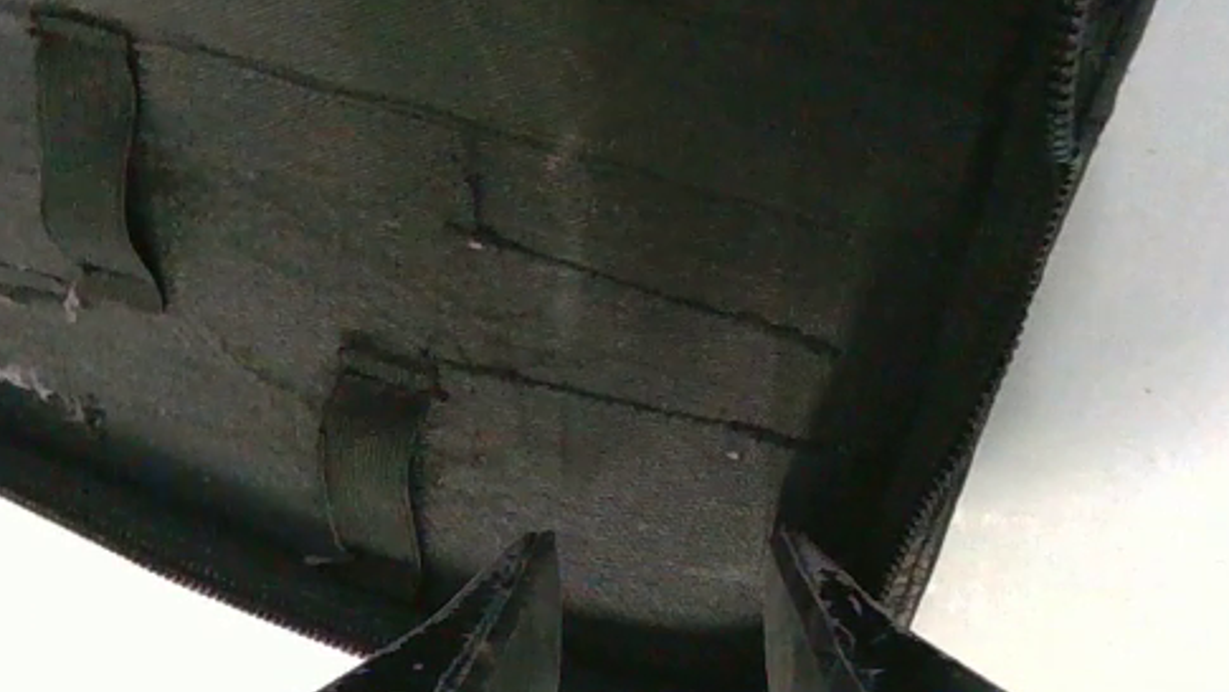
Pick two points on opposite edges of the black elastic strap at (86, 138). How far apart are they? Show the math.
Actual span ≈ 4.1 cm
Edge pixels: (71, 19), (108, 301)
Span in pixels = √((108 - 71)² + (301 - 19)²) = 284 px
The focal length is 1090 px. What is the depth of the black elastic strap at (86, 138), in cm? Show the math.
Depth = focal length · actual span / span in pixels = 1090 · 4.1 / 284 = 15.7 cm
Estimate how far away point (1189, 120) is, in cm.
11.1
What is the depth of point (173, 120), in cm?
15.0
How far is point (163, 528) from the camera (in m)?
0.178
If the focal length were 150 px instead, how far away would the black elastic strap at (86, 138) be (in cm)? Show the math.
Depth = focal length · actual span / span in pixels = 150 · 4.1 / 284 = 2.2 cm
